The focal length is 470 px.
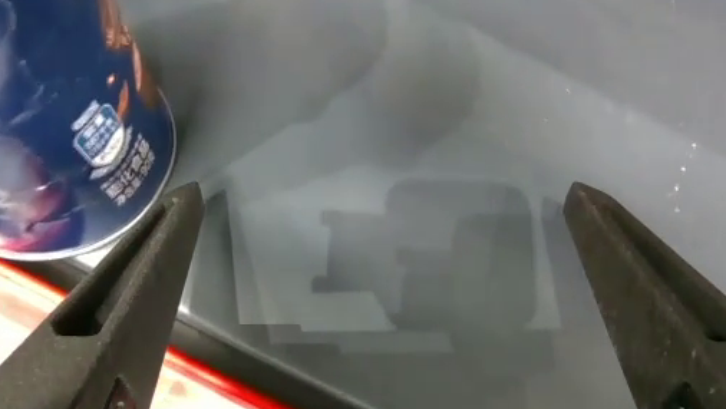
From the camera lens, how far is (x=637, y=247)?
0.318 feet

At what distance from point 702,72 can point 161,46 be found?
0.202 meters

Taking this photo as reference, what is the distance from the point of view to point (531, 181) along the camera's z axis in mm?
157

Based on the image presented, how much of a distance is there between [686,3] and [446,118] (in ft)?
0.417

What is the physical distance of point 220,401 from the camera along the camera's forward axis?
0.417 ft

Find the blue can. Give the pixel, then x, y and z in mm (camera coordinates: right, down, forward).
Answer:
(16, 102), at (-58, -17, 77)

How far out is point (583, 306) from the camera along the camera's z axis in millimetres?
145

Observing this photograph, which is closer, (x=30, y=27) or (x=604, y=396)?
(x=30, y=27)

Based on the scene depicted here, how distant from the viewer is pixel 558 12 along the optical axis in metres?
0.185

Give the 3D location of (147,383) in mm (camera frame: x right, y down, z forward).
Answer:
(-41, 34, 86)

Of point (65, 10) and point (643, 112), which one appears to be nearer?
point (65, 10)

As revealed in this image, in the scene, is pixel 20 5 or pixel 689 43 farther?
pixel 689 43

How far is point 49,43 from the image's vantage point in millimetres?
75

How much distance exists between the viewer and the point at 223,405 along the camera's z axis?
5.02 inches

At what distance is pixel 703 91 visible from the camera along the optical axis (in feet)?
0.613

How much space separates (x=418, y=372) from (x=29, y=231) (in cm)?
10.6

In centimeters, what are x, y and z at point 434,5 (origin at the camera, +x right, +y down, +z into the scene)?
(2.6, -7.3, 17.4)

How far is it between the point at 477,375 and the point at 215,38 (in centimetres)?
13.2
